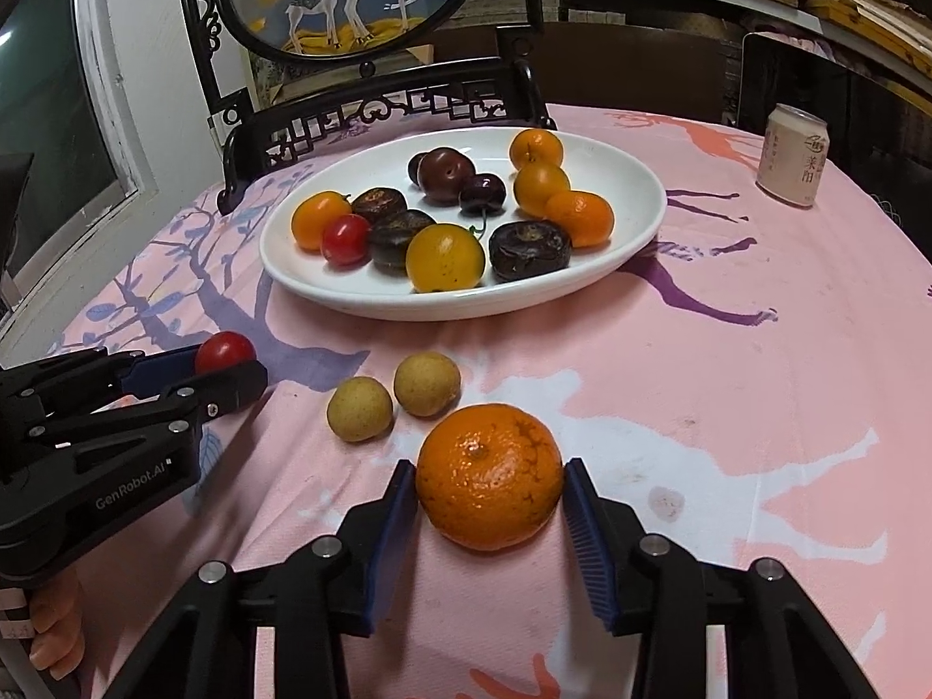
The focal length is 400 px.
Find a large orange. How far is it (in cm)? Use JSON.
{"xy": [491, 461], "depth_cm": 10.8}
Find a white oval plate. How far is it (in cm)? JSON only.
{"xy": [629, 185], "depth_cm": 23.8}
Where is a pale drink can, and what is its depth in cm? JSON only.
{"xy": [796, 147], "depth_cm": 23.3}
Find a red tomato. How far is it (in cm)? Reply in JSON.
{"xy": [343, 244], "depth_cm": 20.5}
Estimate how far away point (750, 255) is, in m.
0.213
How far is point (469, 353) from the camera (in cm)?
17.7
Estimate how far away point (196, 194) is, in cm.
97.9
